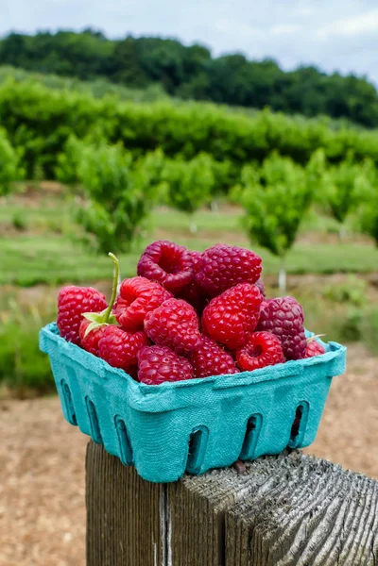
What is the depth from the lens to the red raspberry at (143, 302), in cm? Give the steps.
Opposite edges: (159, 283), (120, 326)
Real span across the line of sight ≈ 2.0 cm
Span in the image = √((159 - 120)² + (326 - 283)²) = 58 px
Focal length ≈ 990 px
Depth = focal length × real span / span in the image = 990 × 2.0 / 58 = 34.1 cm
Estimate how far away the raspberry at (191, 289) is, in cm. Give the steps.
Opposite edges: (190, 251), (200, 317)
Real span across the line of sight ≈ 2.4 cm
Span in the image = √((200 - 190)² + (317 - 251)²) = 67 px
Depth = focal length × real span / span in the image = 990 × 2.4 / 67 = 35.5 cm
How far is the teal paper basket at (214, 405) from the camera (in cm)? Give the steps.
Opposite edges: (39, 347), (345, 369)
Real span across the line of sight ≈ 10.2 cm
Span in the image = √((345 - 39)² + (369 - 347)²) = 307 px
Depth = focal length × real span / span in the image = 990 × 10.2 / 307 = 32.9 cm
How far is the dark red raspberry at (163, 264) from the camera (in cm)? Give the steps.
Opposite edges: (143, 252), (193, 277)
Real span across the line of sight ≈ 2.0 cm
Span in the image = √((193 - 143)² + (277 - 252)²) = 56 px
Depth = focal length × real span / span in the image = 990 × 2.0 / 56 = 35.4 cm
